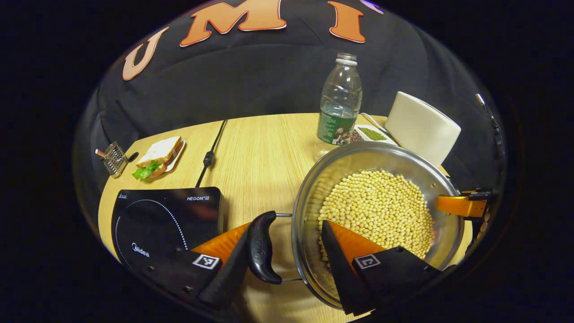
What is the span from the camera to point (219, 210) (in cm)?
14.9

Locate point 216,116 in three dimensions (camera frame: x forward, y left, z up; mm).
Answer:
(434, 246, 183)

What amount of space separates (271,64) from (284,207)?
0.428 meters

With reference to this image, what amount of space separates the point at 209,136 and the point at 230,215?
0.873ft

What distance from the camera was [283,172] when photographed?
253mm

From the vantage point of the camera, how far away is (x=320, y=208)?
0.180 m

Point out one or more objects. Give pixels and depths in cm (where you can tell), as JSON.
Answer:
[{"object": "table", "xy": [264, 148], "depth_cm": 30.5}, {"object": "small wire rack", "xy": [113, 157]}, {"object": "induction cooktop", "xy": [166, 220]}, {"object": "soybeans", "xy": [381, 211], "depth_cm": 16.5}, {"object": "black cable", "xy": [210, 154]}, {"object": "sandwich", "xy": [157, 157]}]

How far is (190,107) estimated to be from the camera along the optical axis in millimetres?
382

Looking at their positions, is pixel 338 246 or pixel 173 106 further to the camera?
pixel 173 106

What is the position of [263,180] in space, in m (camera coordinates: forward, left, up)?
(0.240, 0.039, -0.034)

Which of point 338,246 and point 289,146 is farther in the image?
point 289,146

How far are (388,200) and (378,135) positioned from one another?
0.752ft

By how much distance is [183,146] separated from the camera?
29.9 centimetres

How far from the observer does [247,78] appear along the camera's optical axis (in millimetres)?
352

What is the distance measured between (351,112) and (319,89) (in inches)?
11.82

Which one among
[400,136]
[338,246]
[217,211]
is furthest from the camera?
[400,136]

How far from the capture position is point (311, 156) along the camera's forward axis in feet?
0.943

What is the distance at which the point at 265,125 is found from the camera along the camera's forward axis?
1.249 feet
